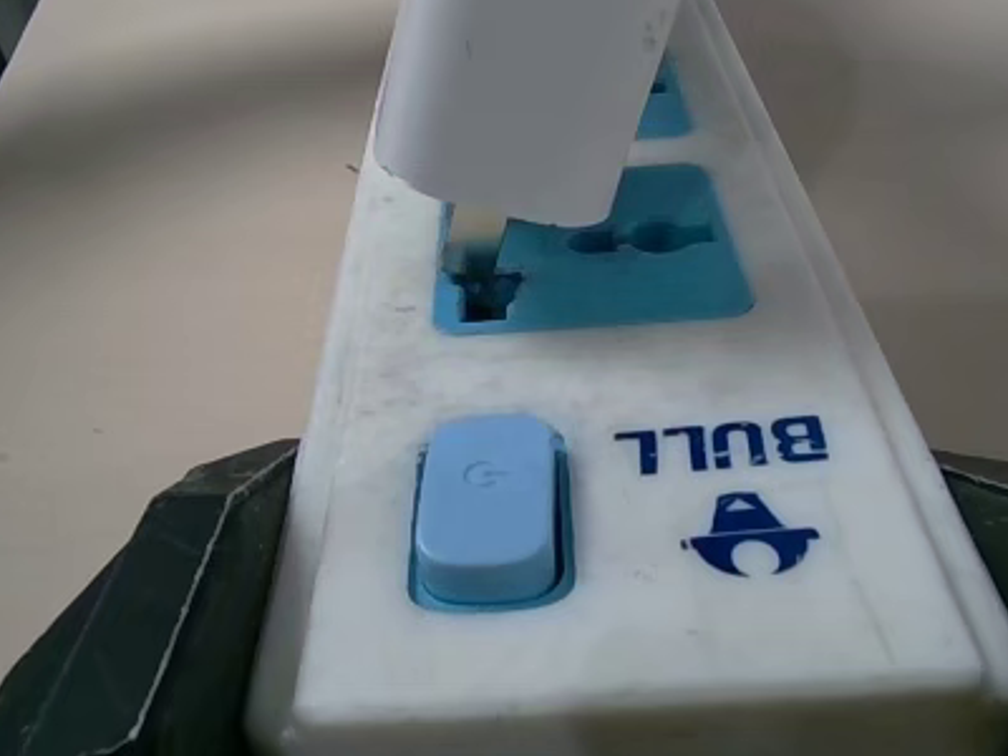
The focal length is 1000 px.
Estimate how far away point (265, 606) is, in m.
0.073
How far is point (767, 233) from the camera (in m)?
0.104
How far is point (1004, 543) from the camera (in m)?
0.073
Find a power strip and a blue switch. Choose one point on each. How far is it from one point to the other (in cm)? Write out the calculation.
Power strip: pixel (774, 648), depth ≈ 6.5 cm
Blue switch: pixel (490, 510), depth ≈ 7.1 cm
Difference across the image ≈ 2.1 cm
Depth difference = 7.1 − 6.5 = 0.6 cm
Total distance = √(difference across the image² + depth difference²) = √(2.1² + 0.6²) = 2.2 cm
